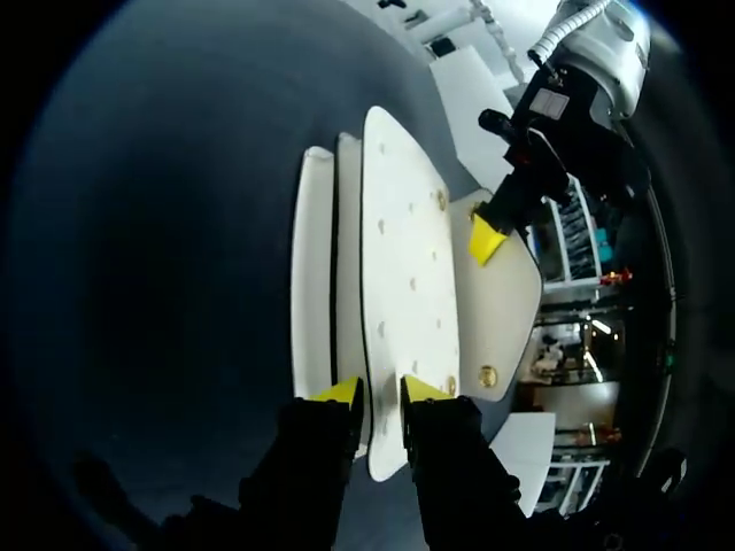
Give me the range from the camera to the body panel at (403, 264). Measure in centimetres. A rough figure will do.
approximately 14 cm
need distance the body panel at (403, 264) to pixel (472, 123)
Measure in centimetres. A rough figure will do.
approximately 43 cm
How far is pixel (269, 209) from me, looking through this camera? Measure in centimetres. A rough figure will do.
approximately 13 cm
